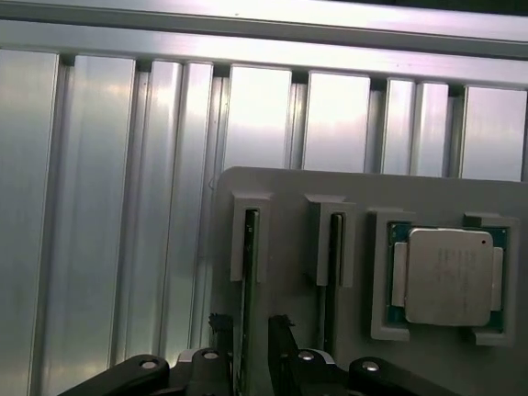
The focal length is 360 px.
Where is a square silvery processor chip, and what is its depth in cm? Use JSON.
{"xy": [449, 277], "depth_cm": 15.9}
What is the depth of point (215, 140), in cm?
18.5
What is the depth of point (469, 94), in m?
0.182
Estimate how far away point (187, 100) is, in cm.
18.6
